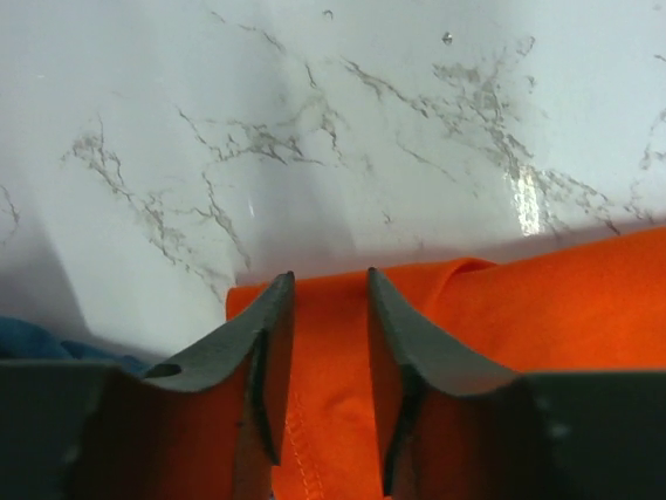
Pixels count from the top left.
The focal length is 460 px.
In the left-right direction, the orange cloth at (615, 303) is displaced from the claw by 0.094 m to the right.
